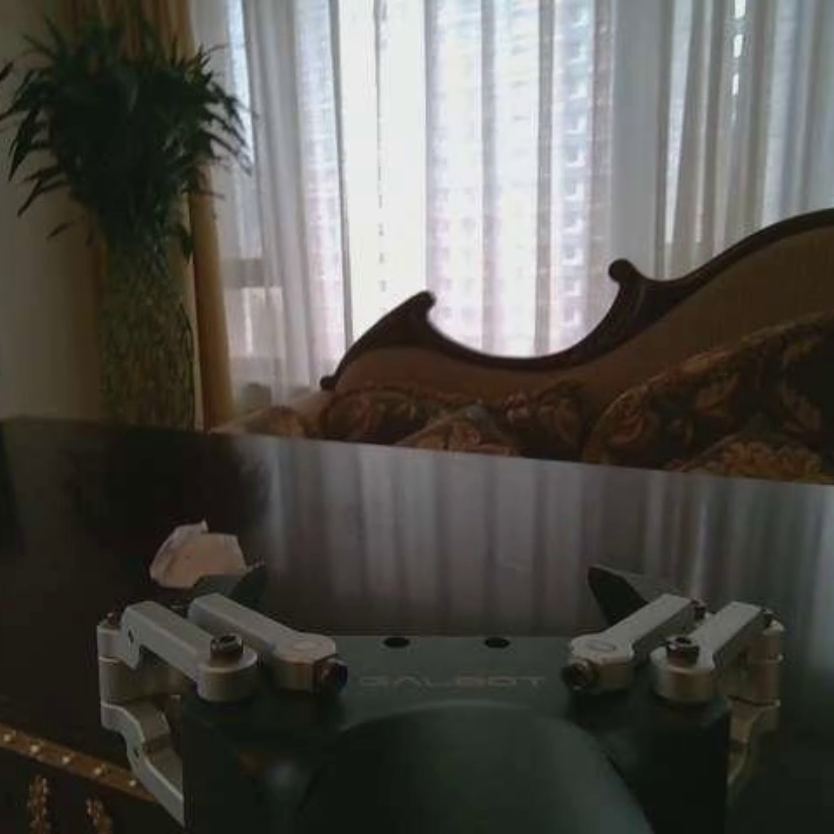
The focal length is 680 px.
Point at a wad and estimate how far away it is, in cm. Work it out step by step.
Position in the image: (195, 553)
Endpoints: (151, 567), (239, 542)
Span in the image = sqrt((239 - 151)**2 + (567 - 542)**2) = 91 px
True span ~ 5.7 cm
Distance from the camera = focal length * true span / span in the image = 680 * 5.7 / 91 = 42.6 cm
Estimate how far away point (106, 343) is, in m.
2.201
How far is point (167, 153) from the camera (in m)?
2.028
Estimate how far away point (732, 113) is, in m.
2.061
